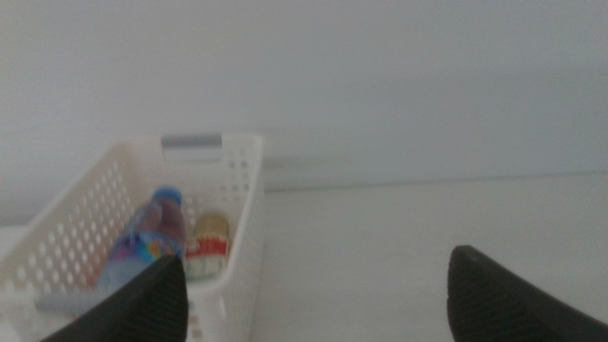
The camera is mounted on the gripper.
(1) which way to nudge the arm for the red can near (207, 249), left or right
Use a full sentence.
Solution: The red can near (207, 249) lies to the gripper's left.
